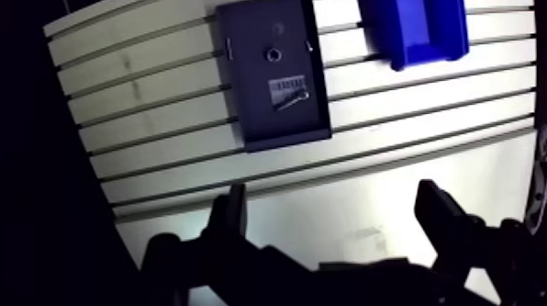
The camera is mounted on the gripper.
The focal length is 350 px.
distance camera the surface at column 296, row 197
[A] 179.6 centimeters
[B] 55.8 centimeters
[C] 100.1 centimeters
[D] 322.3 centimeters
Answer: [B]
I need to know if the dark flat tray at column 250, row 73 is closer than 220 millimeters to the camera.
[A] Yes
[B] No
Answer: [B]
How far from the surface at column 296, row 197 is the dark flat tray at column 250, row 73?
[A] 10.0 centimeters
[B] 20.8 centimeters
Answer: [B]
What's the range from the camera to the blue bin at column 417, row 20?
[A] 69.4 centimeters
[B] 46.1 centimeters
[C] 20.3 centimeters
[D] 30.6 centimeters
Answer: [B]
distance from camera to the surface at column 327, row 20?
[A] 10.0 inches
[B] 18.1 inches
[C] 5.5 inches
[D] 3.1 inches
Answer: [B]
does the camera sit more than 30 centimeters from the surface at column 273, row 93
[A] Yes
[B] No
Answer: [A]
